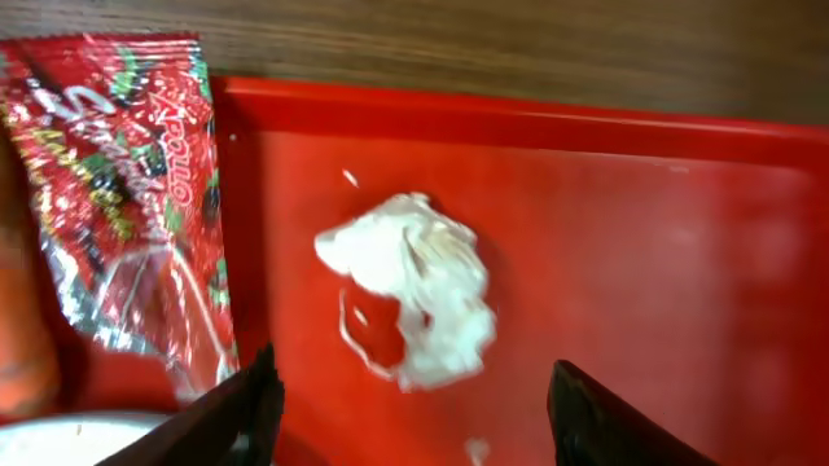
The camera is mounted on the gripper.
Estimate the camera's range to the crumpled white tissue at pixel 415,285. 146 mm
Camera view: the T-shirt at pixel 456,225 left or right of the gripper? no T-shirt visible
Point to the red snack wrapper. 123,194
